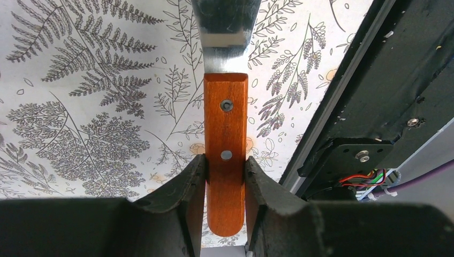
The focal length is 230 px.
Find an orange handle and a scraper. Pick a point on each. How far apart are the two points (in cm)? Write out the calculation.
Orange handle: pixel (224, 85), depth ≈ 10.9 cm
Scraper: pixel (226, 17), depth ≈ 10.0 cm
Gap in the image plane ≈ 2.8 cm
Depth gap = 10.9 − 10.0 = 0.9 cm
Total distance = √(gap in the image plane² + depth gap²) = √(2.8² + 0.9²) = 2.9 cm
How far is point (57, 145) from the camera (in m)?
0.204
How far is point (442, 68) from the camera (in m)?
0.179
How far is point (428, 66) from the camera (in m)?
0.179
